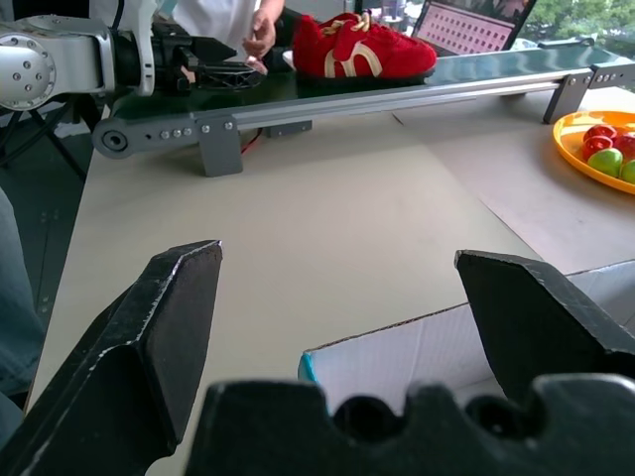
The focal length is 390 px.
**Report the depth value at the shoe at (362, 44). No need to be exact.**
44 cm

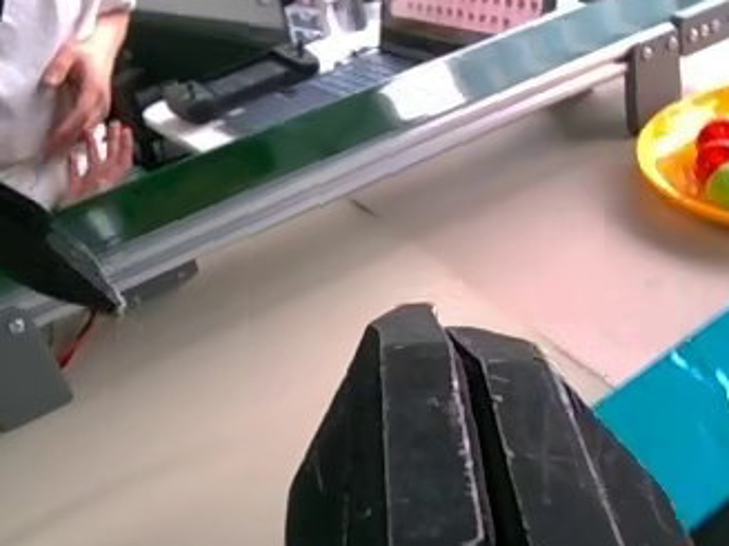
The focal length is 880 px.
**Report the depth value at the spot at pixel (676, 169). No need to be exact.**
56 cm

